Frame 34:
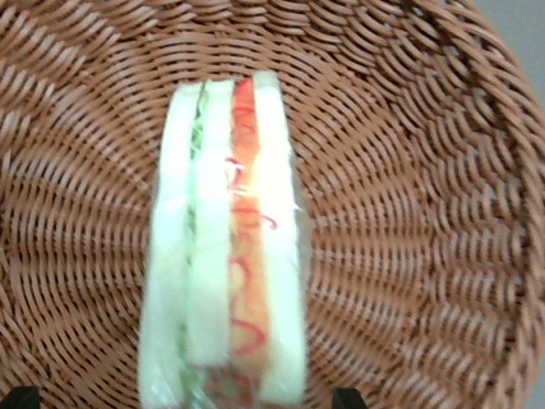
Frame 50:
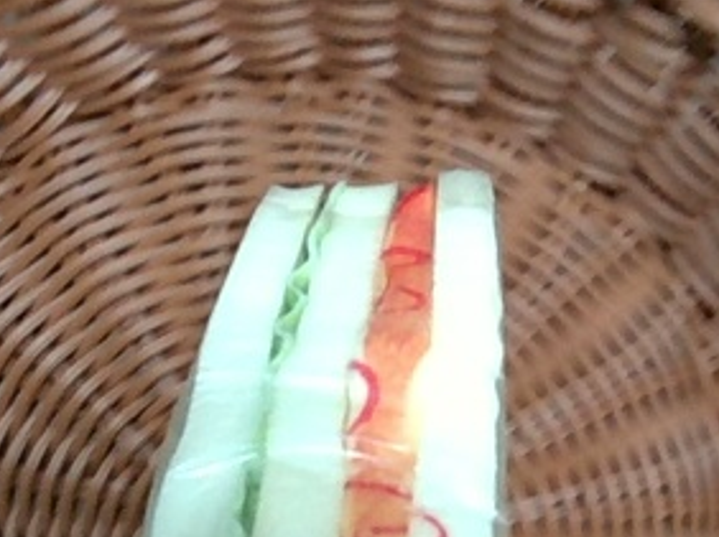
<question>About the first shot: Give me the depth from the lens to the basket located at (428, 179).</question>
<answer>Roughly 0.254 meters from the viewpoint.</answer>
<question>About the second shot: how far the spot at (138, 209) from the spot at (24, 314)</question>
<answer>Looks like 0.035 meters.</answer>
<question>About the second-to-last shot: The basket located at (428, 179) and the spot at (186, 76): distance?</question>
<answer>Straight line: 0.129 meters.</answer>
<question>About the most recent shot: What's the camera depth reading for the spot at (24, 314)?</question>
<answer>0.224 meters from the camera.</answer>
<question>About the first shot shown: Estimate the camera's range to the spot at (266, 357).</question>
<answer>The spot at (266, 357) sits about 0.140 meters away.</answer>
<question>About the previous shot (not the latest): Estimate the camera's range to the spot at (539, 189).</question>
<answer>Close to 0.214 meters.</answer>
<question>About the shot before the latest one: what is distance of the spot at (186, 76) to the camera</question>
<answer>Roughly 0.241 meters.</answer>
